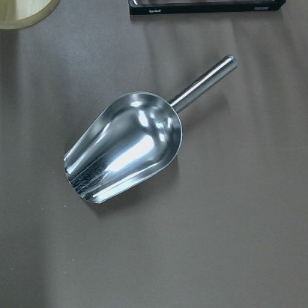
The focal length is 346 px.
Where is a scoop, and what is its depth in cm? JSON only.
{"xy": [127, 145], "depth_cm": 41.5}
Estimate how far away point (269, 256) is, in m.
0.417
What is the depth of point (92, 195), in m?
0.411
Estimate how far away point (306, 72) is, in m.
0.468
